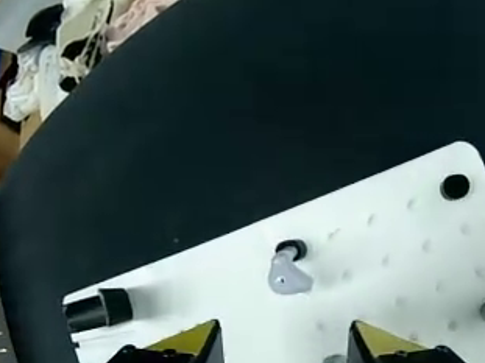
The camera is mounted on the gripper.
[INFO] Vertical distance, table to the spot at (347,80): 0 millimetres
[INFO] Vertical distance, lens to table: 161 millimetres
